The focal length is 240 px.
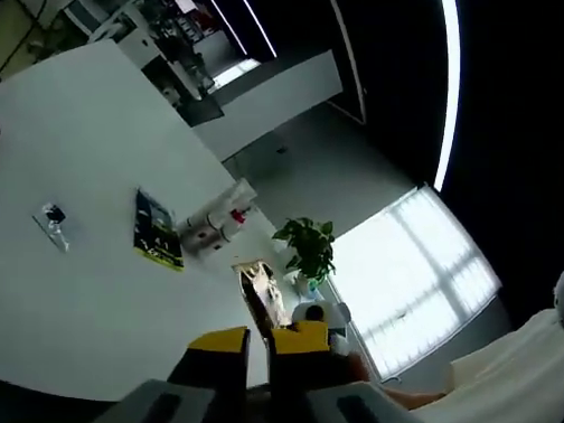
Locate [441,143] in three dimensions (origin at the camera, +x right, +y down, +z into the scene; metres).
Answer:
(1.579, -0.673, 1.867)

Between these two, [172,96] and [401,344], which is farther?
[172,96]

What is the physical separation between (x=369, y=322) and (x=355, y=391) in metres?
2.65

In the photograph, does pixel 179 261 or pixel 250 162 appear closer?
pixel 179 261

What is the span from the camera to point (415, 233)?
8.379 feet

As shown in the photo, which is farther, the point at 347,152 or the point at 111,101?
the point at 347,152

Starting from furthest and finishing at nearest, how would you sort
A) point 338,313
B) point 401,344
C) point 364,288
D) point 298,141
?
point 298,141 → point 364,288 → point 401,344 → point 338,313

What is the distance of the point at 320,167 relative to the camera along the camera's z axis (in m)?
3.42

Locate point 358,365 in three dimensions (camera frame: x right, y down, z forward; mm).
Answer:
(103, 193, 243)

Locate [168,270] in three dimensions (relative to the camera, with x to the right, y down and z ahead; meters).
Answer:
(-0.199, 0.103, 0.373)

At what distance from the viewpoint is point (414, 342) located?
194.1 cm

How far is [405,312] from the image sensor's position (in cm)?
215.1

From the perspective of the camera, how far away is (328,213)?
3.03 metres

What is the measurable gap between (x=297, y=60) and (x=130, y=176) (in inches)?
121.33

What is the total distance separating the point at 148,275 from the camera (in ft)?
1.04

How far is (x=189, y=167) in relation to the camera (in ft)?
2.58

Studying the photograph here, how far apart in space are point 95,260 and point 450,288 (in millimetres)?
2956

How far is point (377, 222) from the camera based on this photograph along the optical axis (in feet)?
9.20

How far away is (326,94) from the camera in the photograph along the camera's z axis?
3.13 metres

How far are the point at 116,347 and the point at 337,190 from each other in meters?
3.14

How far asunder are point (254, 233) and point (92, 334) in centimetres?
102.2

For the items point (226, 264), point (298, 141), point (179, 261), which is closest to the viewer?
point (179, 261)

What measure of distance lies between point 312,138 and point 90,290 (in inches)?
152.01
